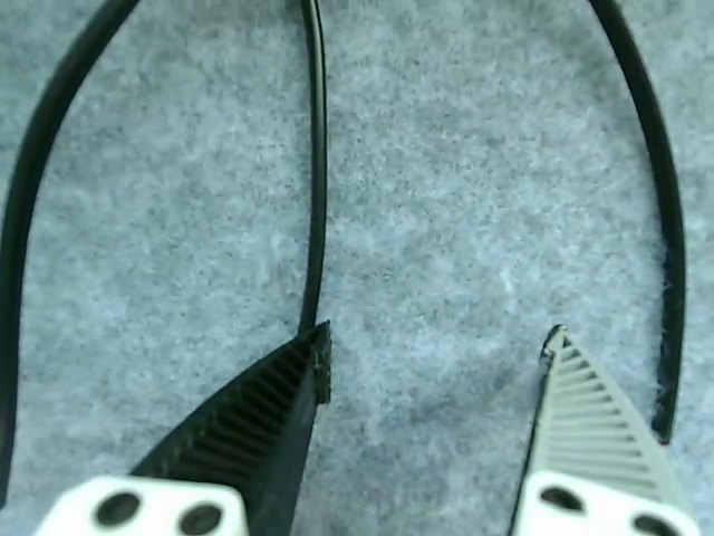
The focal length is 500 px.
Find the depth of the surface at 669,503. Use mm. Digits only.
74
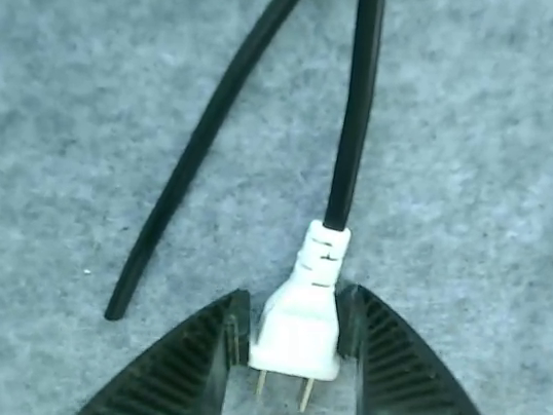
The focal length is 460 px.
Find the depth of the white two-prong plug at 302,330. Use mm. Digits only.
109
